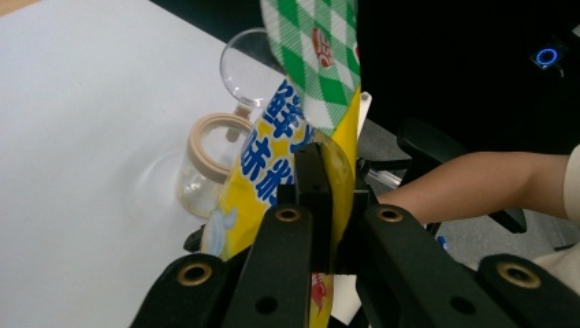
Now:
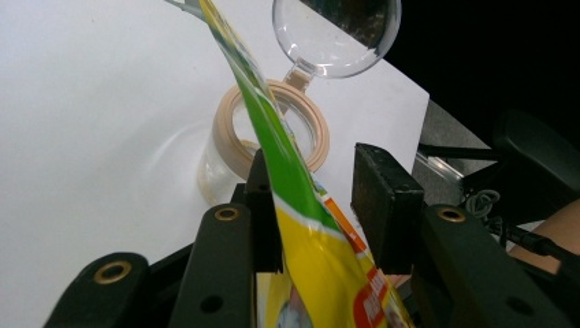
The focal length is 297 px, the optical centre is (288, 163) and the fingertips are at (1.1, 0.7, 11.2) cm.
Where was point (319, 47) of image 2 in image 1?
[255, 88]
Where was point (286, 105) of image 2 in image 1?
[238, 131]
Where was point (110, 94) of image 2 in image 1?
[100, 137]
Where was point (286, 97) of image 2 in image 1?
[237, 124]
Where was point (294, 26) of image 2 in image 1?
[237, 76]
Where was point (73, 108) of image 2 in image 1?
[73, 149]
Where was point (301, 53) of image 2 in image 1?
[243, 93]
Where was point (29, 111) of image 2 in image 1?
[39, 154]
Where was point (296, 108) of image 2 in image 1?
[245, 132]
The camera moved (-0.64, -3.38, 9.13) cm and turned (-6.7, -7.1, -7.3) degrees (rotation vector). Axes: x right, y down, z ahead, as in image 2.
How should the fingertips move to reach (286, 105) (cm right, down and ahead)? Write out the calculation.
In image 1: (238, 131)
Lens distortion: small, but the point shifts too little to triangulate reliably
Estimated depth ≈ 22.3 cm
Right of the camera = (x - centre x) × depth / focal length = (286 - 288) × 22.3 / 297 = -0.2 cm
Down from the camera = (y - centre y) × depth / focal length = (105 - 163) × 22.3 / 297 = -4.4 cm
Offset = (right, down, depth) - fingertips = (-0.2, -4.4, 22.3) - (1.1, 0.7, 11.2) = (-1.3, -5.1, 11.1) cm
Would closing now pinch that exact spot? no
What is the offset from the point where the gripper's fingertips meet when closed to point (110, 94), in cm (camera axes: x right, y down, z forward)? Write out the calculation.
In image 1: (100, 137)
Lens distortion: small
Without the rotation = (100, 137) rotated by (6.7, 7.1, 7.3) degrees = (151, 84)
Parallax in x = 151 - 110 = 41 px
Pixels from centre = 151 - 288 = -137 px
Depth = (focal length × move right - pixels from centre × move ahead) / parallax = (297 × (-0.64) - (-137) × 9.13) / 41 = (-190.08 - (-1250.81)) / 41 = 1060.73 / 41 = 25.9 cm
Right of the camera ≈ -15.7 cm
Down from the camera ≈ -6.0 cm
Offset = (right, down, depth) - fingertips = (-15.7, -6.0, 25.9) - (1.1, 0.7, 11.2) = (-16.8, -6.7, 14.7) cm
Would closing now pinch that exact spot? no
